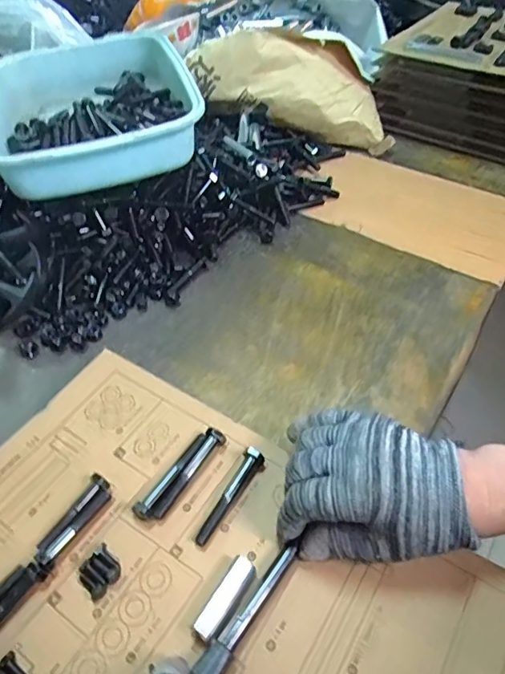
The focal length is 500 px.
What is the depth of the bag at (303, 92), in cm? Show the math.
Edge pixels: (188, 67), (394, 140)
Actual size ≈ 31.6 cm
Size in pixels = sqrt((394 - 188)^2 + (140 - 67)^2) = 219 px
Depth = focal length * actual size / size in pixels = 500 * 31.6 / 219 = 72.1 cm
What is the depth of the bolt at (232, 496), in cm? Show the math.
Edge pixels: (258, 451), (202, 547)
Actual size ≈ 7.9 cm
Size in pixels = sqrt((258 - 202)^2 + (547 - 451)^2) = 111 px
Depth = focal length * actual size / size in pixels = 500 * 7.9 / 111 = 35.6 cm
